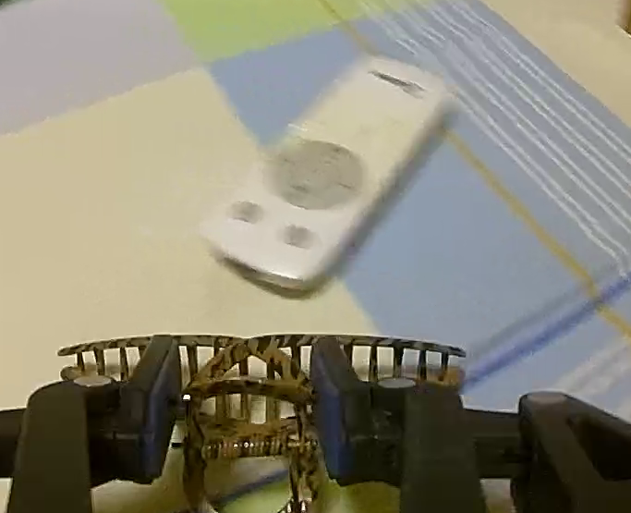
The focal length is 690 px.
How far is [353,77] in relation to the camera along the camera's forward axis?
10.10 inches

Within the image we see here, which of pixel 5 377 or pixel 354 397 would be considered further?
pixel 5 377

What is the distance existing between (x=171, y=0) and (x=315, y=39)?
80 mm

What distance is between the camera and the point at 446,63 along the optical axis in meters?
0.288

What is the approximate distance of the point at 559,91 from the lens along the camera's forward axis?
278 mm

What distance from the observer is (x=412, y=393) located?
0.108m

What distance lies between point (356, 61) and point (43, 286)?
161 mm

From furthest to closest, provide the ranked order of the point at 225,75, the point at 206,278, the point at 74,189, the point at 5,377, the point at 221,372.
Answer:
the point at 225,75 → the point at 74,189 → the point at 206,278 → the point at 5,377 → the point at 221,372

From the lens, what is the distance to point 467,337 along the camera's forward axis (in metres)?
0.201

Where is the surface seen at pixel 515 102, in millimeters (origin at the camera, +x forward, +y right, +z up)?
(273, 83, 62)

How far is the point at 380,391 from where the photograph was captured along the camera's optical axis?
4.66 inches

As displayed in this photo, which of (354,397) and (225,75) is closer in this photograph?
(354,397)

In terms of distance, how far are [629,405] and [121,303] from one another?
15.6 cm

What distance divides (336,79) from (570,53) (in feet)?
0.376

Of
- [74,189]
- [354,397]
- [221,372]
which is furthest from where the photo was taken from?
[74,189]

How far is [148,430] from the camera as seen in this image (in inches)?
4.22

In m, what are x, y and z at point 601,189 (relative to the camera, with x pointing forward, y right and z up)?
(0.241, 0.107, 0.023)

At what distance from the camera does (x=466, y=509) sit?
7.0 centimetres

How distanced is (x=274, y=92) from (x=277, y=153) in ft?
0.181

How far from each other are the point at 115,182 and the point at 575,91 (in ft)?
0.638

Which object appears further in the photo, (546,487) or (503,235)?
(503,235)

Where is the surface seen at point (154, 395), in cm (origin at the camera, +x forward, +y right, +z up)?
(11.5, -2.7, -2.4)

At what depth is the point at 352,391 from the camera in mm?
119
